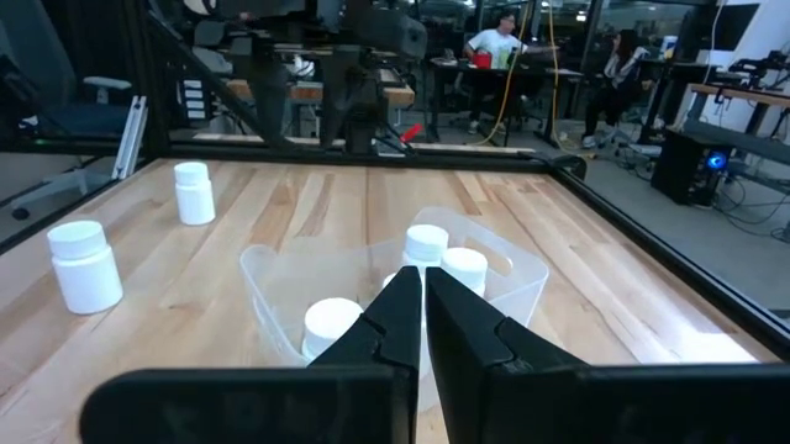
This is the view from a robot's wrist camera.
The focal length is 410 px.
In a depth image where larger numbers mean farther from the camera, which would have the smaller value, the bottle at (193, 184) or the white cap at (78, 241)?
The white cap.

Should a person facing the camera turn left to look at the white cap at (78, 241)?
No.

